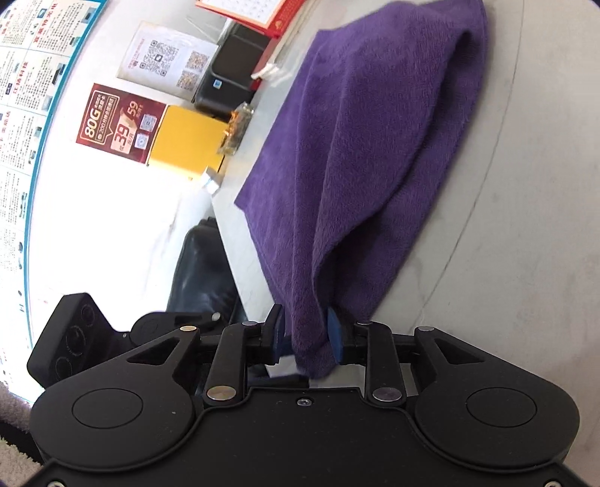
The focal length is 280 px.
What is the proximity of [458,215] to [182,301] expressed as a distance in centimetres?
102.4

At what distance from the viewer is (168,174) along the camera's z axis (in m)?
0.914

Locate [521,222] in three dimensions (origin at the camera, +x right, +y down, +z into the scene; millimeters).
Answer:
(86, -8, 85)

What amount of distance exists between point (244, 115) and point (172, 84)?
13.74 inches

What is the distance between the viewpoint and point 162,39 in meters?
0.614

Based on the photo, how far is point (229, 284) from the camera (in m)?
0.968

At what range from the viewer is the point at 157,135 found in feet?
2.317

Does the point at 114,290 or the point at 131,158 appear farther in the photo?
the point at 114,290

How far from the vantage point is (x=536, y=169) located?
82mm

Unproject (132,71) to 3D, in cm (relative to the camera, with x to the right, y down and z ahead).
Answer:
(-54.1, -54.4, 63.9)

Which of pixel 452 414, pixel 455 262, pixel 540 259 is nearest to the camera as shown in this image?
pixel 452 414

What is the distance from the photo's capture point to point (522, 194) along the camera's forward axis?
8.7 cm

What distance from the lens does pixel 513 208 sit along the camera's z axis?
3.53 inches

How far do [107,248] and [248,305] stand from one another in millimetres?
986

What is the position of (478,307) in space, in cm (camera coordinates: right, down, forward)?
(6.9, 2.6, 9.4)

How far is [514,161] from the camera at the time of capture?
0.092 metres

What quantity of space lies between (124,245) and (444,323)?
116.6 centimetres

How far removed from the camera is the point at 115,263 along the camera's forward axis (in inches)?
38.86

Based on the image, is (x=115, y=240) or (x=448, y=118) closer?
(x=448, y=118)

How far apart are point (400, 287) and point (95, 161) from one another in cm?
103.8

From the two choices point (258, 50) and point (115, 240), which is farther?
point (115, 240)

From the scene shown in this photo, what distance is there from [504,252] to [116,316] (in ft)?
4.670

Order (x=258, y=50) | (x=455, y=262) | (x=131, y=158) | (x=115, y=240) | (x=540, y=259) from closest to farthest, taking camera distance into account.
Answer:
(x=540, y=259) < (x=455, y=262) < (x=258, y=50) < (x=131, y=158) < (x=115, y=240)
